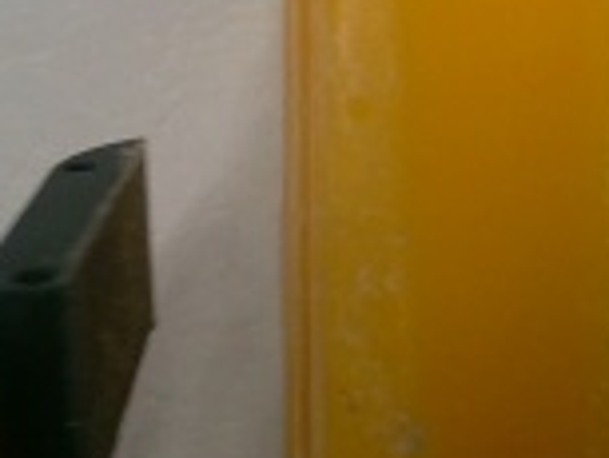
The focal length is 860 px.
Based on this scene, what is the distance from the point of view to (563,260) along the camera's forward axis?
0.064 meters

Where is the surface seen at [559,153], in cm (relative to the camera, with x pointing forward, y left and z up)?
(6.3, -1.9, 0.6)

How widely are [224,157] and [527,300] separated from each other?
3.02 inches

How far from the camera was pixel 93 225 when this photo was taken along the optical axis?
8.5 cm

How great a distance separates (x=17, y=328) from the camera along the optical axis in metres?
0.075

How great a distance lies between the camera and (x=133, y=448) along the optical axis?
12.9cm

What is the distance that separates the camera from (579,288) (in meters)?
0.064

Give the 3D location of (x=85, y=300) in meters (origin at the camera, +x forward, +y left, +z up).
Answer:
(0.080, 0.020, -0.007)

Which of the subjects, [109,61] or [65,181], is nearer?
[65,181]

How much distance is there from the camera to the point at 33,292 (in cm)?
7.4

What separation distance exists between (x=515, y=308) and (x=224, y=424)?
0.250 feet

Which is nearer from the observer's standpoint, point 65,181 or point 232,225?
point 65,181

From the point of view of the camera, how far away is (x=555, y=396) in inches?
2.51

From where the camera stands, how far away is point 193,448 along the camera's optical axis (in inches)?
5.10

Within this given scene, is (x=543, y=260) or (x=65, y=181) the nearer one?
(x=543, y=260)

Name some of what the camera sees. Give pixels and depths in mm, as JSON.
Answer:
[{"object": "orange soap bar", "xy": [487, 232], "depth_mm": 63}]

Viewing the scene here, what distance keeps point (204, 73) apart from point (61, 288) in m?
0.066
